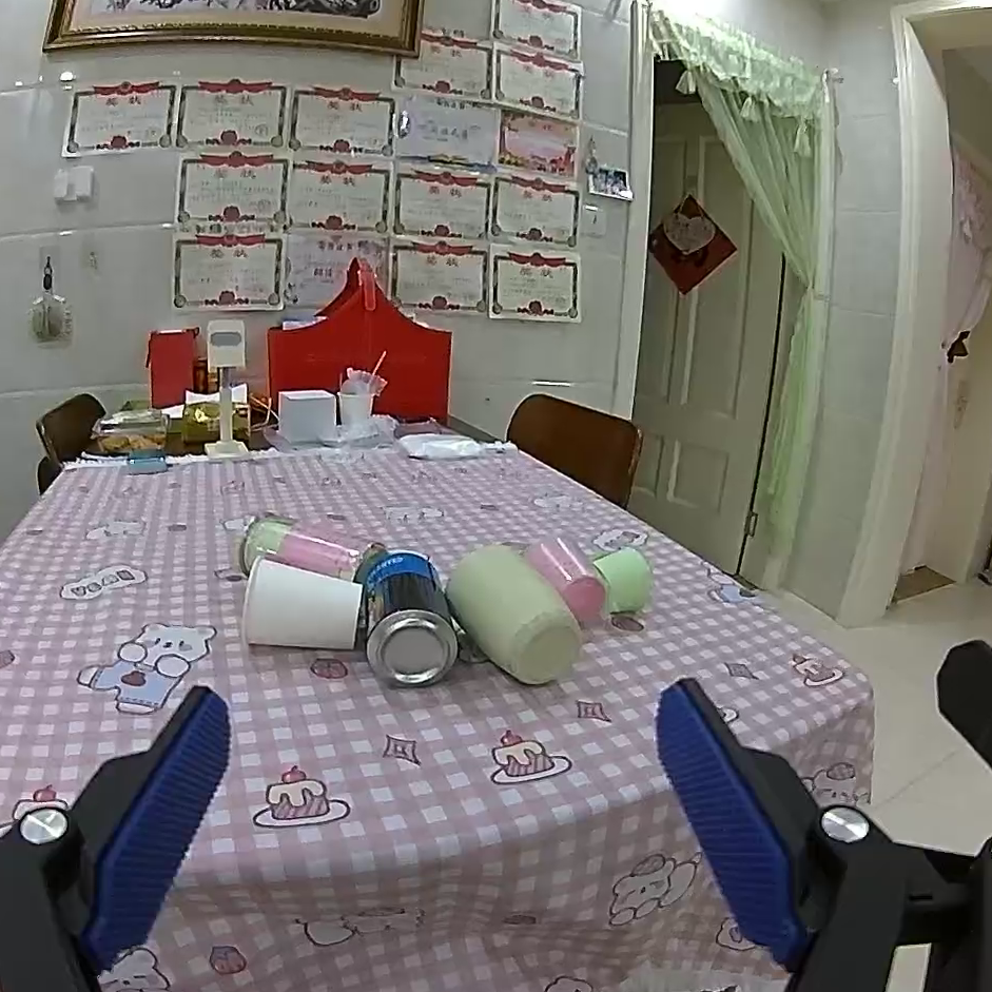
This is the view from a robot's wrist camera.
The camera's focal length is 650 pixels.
Input: Can u tell how long the white cup at [296, 606] is
I need it in cm. Leave out the unit.
Output: 8.7
Input: between the pink cup at [589, 587] and the white cup at [296, 606] which is further from camera
Output: pink cup
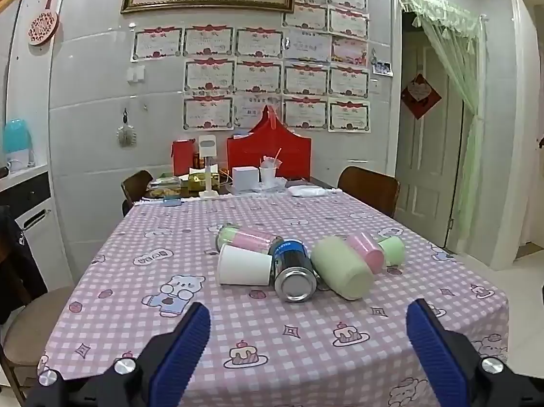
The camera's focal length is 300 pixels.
Input: between the pink cup at [375, 252] and the white cup at [241, 265] which is further from camera
Output: pink cup
